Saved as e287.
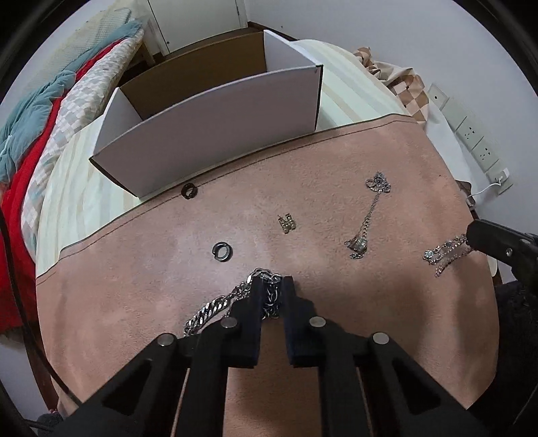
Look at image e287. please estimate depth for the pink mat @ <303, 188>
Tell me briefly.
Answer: Looks like 6.1 in.
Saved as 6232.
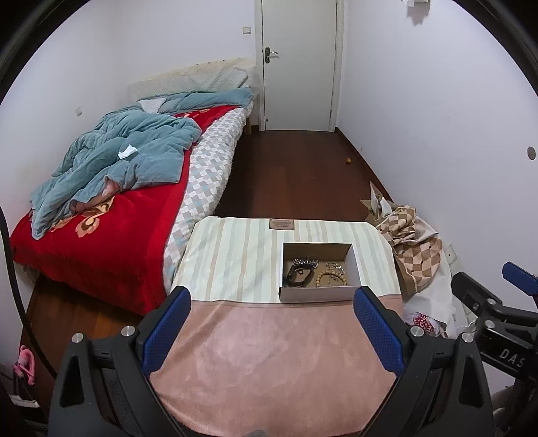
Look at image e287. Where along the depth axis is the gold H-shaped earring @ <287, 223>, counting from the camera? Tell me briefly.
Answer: The depth is 5.7 in.
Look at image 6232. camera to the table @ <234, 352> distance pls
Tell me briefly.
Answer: That's 14.7 in.
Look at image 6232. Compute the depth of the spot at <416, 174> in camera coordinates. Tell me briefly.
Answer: Its depth is about 38.5 in.
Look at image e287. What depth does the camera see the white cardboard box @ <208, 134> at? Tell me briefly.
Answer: Estimated at 5.4 in.
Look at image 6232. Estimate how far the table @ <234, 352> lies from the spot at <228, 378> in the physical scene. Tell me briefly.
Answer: 2.4 in or so.
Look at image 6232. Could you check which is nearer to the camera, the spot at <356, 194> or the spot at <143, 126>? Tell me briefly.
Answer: The spot at <143, 126>, by the look of it.
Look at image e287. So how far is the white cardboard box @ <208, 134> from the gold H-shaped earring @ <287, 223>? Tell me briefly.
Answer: About 3.5 in, straight-line.
